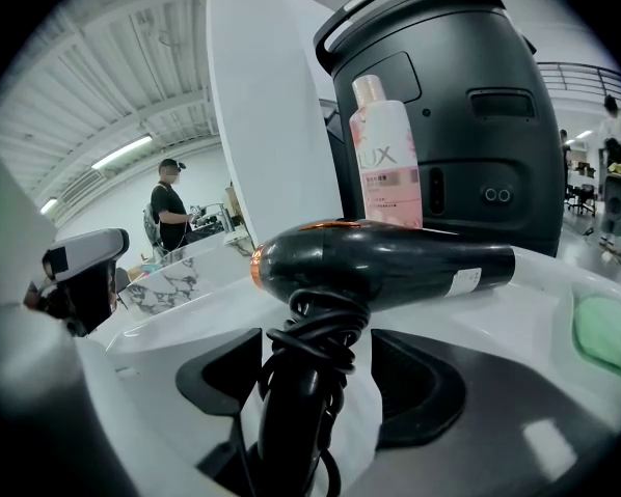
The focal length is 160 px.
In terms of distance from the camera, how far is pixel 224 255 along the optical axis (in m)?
0.464

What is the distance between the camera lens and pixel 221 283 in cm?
47.7

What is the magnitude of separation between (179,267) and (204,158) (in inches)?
151.52

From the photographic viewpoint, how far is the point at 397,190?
0.458 feet

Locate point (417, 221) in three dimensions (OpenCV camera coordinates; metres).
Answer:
(0.114, -0.029, 0.146)

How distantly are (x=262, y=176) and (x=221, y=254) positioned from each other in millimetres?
287

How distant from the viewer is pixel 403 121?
0.111 metres

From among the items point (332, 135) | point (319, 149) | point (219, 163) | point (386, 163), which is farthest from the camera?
point (219, 163)

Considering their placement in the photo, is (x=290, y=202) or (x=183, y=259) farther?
(x=183, y=259)

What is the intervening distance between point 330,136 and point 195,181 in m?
3.656

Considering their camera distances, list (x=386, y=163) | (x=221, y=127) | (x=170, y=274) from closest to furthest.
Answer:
1. (x=386, y=163)
2. (x=221, y=127)
3. (x=170, y=274)

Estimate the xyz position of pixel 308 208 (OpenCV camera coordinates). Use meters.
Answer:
(-0.004, -0.099, 0.376)

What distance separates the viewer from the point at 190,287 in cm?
43.4

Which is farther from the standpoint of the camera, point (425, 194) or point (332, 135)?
point (332, 135)

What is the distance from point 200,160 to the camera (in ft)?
9.480

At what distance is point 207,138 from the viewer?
2.696m

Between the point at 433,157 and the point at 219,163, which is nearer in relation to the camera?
the point at 433,157

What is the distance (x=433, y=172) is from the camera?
0.804 ft

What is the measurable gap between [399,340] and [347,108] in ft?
1.664

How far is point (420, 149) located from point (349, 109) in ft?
0.737

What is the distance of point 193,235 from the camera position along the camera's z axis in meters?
1.241

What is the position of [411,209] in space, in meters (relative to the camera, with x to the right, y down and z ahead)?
(0.104, -0.041, 0.142)

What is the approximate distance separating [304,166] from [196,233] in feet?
4.469
